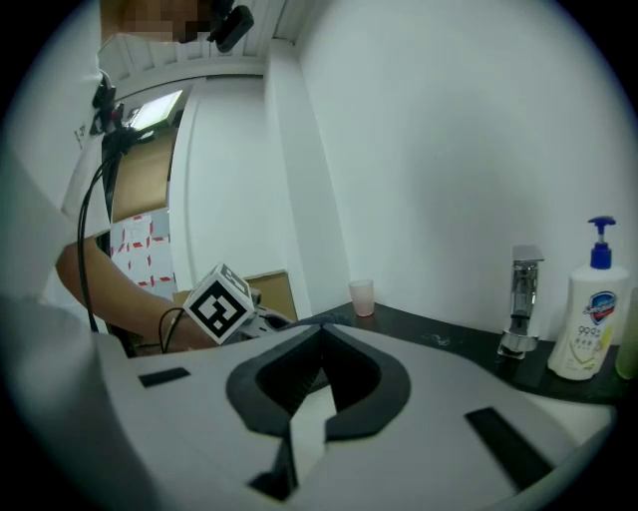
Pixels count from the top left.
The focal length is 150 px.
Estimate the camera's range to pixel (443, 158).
239 millimetres
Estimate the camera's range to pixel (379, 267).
483 millimetres
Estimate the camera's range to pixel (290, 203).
563 millimetres
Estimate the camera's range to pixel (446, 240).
278 millimetres
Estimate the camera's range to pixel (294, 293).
771 millimetres
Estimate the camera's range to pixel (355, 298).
446 millimetres
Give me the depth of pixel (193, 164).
688 millimetres
